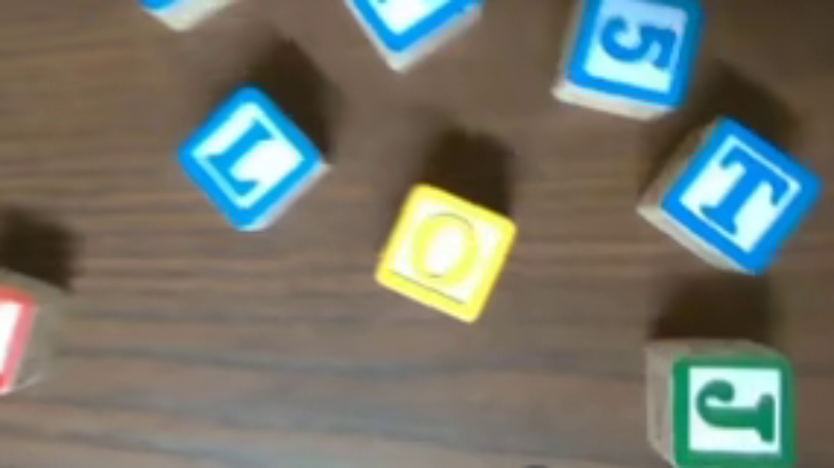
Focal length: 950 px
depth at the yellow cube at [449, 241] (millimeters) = 256
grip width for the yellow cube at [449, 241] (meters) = 0.03
